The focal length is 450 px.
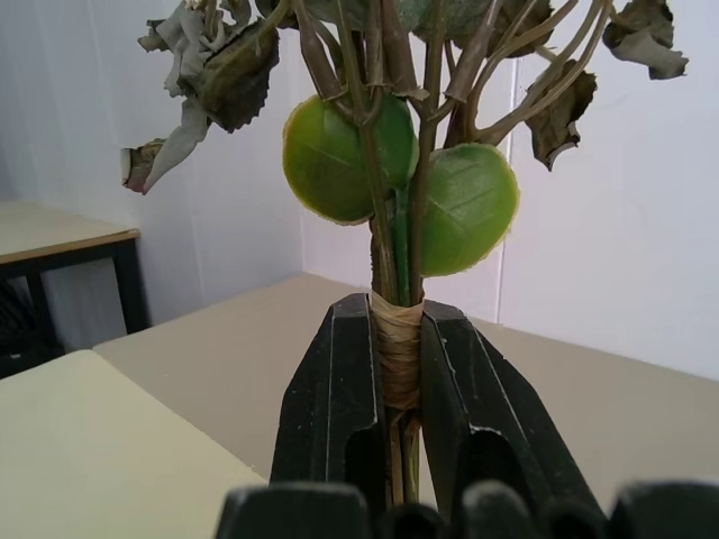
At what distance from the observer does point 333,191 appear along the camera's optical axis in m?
0.085

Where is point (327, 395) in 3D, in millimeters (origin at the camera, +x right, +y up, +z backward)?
(-4, -18, -64)

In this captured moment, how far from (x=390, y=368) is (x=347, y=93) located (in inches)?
2.07

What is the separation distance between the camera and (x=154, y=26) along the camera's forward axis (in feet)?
0.350

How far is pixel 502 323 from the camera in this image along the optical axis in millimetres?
655

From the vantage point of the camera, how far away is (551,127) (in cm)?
10.6

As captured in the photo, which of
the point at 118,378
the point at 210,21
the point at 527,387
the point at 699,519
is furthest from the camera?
the point at 118,378

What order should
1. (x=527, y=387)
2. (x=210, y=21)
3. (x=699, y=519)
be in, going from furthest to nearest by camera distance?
(x=210, y=21)
(x=527, y=387)
(x=699, y=519)

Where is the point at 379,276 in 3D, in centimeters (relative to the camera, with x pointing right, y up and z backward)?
(0.5, -0.2, -8.9)

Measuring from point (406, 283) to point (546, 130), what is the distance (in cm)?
5.5

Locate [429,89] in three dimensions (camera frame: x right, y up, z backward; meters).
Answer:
(0.014, 0.034, -0.083)

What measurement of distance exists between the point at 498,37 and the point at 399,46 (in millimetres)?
21

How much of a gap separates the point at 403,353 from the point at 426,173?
35 millimetres

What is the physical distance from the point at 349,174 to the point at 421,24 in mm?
30

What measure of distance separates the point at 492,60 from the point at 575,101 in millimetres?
31

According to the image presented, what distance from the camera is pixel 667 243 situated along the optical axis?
1.683 ft

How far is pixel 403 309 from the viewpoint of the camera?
0.282 feet

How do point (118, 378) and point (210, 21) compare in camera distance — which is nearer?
point (210, 21)

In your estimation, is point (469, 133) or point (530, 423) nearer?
point (530, 423)

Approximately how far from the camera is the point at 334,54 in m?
0.083

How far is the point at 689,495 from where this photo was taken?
0.049 m

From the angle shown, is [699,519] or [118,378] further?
[118,378]

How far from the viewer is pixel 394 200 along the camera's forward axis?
0.084 m
